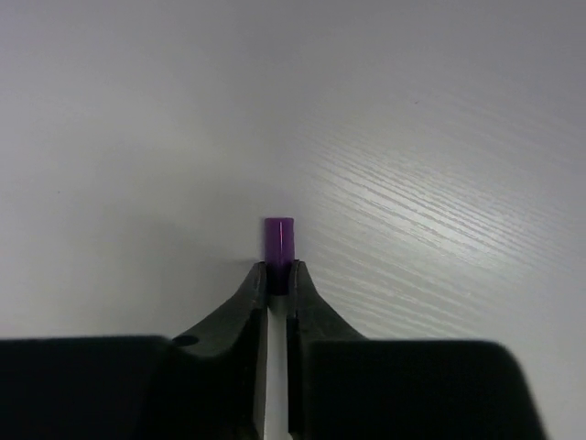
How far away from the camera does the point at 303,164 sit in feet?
0.483

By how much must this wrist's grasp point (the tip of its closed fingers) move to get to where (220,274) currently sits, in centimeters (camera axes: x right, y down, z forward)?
(-2.6, 0.2, 0.0)

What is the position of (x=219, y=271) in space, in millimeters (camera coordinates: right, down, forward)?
(-31, 20, 150)

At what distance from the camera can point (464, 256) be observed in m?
0.149

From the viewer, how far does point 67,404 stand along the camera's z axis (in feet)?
0.100

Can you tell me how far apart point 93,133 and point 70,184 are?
0.023 metres

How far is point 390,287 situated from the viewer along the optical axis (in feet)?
0.492

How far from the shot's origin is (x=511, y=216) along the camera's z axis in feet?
0.488

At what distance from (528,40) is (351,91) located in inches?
2.95

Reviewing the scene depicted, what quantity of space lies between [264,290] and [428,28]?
0.122 m

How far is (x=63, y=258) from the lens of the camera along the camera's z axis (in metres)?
0.149

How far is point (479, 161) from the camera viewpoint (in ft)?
0.483

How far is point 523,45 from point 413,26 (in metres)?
0.045

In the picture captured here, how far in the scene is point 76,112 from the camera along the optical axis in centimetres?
14.6

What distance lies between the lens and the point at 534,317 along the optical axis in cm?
15.1

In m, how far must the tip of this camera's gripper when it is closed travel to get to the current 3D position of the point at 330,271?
0.020

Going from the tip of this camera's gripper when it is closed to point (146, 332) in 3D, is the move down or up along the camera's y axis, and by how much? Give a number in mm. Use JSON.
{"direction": "down", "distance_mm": 27}

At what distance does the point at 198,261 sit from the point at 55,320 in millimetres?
66

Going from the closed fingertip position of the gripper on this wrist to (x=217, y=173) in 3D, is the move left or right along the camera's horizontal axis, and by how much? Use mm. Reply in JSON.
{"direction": "left", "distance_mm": 26}

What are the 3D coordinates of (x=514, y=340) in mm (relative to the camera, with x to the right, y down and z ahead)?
(93, 50, 151)

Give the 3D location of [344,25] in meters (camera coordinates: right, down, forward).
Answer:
(0.020, -0.079, 0.144)

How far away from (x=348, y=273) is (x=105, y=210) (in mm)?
103
